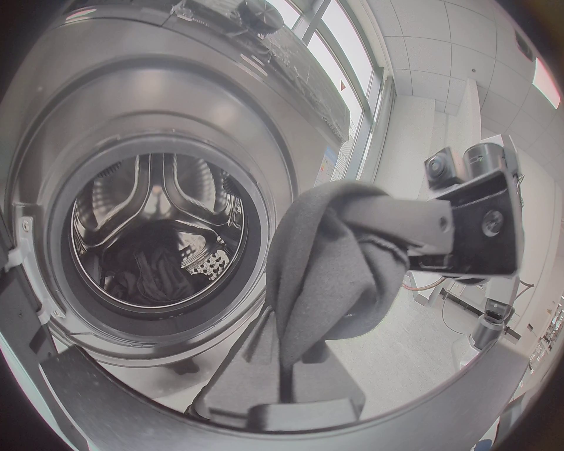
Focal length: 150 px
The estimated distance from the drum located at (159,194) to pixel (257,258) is 30.8 cm.
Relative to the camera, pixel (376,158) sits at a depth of 177.3 cm.
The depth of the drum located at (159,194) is 32.4 cm.
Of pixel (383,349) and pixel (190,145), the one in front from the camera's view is pixel (190,145).
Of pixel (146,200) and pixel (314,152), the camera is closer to pixel (314,152).
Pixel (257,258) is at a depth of 27.3 cm.
